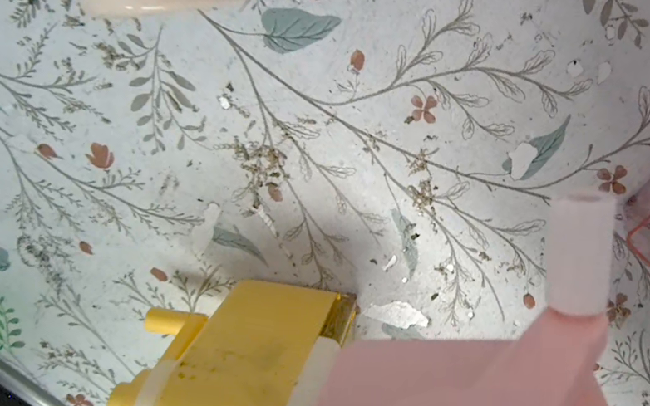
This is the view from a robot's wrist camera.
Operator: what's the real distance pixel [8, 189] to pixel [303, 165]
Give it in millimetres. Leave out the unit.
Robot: 144
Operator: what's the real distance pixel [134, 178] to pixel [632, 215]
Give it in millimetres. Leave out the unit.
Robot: 227
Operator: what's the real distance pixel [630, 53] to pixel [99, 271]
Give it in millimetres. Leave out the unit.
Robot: 269
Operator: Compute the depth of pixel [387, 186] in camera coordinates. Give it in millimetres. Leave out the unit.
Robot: 253
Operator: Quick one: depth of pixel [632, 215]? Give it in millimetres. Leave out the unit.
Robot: 222
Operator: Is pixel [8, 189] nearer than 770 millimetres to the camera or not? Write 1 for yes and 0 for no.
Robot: 1
